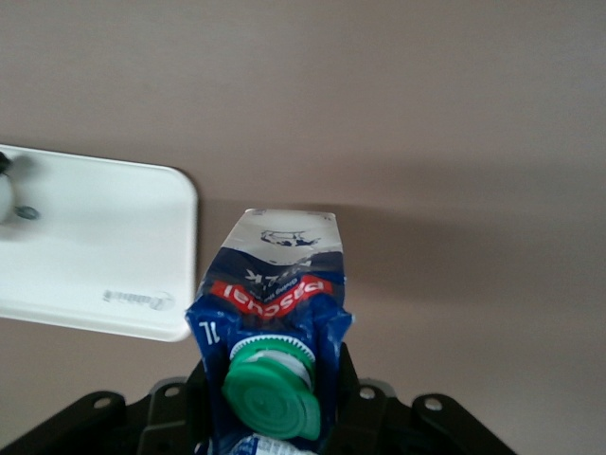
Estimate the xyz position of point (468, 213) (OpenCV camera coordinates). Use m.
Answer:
(0.171, -0.016, 0.384)

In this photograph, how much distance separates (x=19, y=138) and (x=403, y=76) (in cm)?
40.9

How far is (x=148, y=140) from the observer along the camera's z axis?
38.4 cm

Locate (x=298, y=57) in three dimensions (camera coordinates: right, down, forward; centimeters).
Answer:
(-0.6, -16.3, 34.7)

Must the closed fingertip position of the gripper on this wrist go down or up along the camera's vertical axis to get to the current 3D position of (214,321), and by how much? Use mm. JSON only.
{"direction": "up", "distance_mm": 27}

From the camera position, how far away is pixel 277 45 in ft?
1.133

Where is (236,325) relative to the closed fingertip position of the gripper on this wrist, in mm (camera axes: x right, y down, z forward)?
(-14, -25, -34)

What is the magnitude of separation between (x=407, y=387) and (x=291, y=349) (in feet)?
1.296

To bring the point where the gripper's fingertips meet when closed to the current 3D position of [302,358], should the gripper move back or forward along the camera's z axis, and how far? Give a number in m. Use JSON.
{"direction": "back", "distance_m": 0.039}

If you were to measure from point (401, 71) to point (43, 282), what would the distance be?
1.581 feet

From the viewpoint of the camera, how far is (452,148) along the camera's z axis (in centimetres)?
36.4

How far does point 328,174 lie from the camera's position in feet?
1.252

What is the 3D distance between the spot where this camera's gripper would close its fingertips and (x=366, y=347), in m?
0.307

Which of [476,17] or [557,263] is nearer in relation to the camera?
[476,17]

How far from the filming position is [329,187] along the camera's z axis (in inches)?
15.19

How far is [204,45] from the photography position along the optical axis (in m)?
0.350

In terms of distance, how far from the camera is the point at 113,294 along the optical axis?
1.466 feet

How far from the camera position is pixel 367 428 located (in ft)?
0.312

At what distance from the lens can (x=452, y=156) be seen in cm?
36.6

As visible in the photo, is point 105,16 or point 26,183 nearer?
point 105,16

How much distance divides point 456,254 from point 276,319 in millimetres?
314

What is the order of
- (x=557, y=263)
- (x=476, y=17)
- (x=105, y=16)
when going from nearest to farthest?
(x=476, y=17), (x=105, y=16), (x=557, y=263)

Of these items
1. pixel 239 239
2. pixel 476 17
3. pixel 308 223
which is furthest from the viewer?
pixel 476 17

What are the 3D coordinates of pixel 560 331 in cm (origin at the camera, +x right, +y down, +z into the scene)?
(29.5, 11.8, 42.0)

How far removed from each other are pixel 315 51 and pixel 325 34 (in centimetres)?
1.7

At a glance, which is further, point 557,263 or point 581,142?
point 557,263

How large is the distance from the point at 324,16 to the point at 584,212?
32.7 cm
